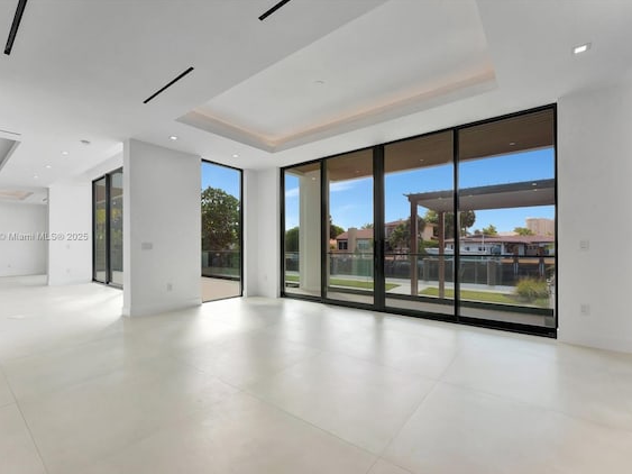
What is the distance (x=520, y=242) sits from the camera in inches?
176

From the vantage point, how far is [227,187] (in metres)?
7.12

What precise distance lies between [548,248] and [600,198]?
0.88 m

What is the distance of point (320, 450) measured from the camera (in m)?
1.78

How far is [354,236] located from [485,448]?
4.28m

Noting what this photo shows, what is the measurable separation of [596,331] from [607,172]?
72.7 inches

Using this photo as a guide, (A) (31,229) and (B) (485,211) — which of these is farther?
(A) (31,229)

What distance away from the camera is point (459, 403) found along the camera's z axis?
2.34 meters

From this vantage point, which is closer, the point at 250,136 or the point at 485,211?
the point at 485,211

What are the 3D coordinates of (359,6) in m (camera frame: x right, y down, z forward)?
(0.31, -1.68, 2.22)

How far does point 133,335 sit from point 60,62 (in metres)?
3.20

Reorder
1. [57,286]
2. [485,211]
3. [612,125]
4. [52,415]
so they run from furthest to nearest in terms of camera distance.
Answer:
[57,286] → [485,211] → [612,125] → [52,415]

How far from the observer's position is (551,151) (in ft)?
13.7

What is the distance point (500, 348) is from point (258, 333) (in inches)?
116

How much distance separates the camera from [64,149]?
5539 millimetres

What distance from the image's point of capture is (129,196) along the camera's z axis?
4918 mm

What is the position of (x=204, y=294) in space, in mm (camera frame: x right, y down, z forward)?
(-2626, 1358, 6986)

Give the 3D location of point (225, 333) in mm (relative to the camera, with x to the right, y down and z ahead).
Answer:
(-1247, 1307, 4061)

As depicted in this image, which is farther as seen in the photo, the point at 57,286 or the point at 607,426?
the point at 57,286

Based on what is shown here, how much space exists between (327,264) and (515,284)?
320 cm

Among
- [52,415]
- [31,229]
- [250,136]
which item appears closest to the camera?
[52,415]

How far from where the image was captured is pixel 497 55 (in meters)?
2.91

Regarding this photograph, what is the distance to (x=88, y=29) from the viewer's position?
238 centimetres
